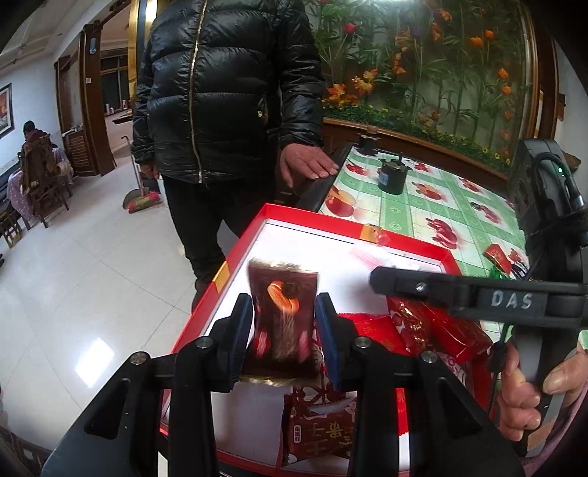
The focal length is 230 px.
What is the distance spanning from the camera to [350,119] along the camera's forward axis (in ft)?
3.97

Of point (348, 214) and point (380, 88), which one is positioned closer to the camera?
point (348, 214)

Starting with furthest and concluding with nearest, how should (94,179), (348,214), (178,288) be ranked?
(94,179) > (178,288) > (348,214)

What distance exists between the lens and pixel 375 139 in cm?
60.0

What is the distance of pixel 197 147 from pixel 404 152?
118.6 centimetres

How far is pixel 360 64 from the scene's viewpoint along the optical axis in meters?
0.98

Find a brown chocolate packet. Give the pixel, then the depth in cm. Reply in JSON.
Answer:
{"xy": [283, 315], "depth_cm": 11.2}

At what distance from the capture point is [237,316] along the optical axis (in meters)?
0.10

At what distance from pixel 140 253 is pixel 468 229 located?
1.68 meters

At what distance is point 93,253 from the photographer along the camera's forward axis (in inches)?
51.35

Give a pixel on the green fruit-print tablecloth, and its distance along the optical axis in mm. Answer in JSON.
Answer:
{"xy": [441, 209], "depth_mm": 394}

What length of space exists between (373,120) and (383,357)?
1.46 metres

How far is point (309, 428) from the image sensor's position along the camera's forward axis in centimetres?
9.4

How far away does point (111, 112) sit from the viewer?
3.21m

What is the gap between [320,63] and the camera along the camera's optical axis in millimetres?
476

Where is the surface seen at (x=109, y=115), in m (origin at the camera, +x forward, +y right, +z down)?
(2.951, -3.412, -2.462)

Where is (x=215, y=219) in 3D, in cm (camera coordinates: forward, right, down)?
(77.7, -23.6, -7.6)

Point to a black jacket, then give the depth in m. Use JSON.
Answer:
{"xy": [221, 91], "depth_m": 0.421}

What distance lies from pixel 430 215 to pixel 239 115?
475 millimetres

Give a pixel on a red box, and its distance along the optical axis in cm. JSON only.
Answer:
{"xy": [235, 253], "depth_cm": 21.2}

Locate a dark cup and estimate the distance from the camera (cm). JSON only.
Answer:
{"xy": [393, 179], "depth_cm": 40.8}

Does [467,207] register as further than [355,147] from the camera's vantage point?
No
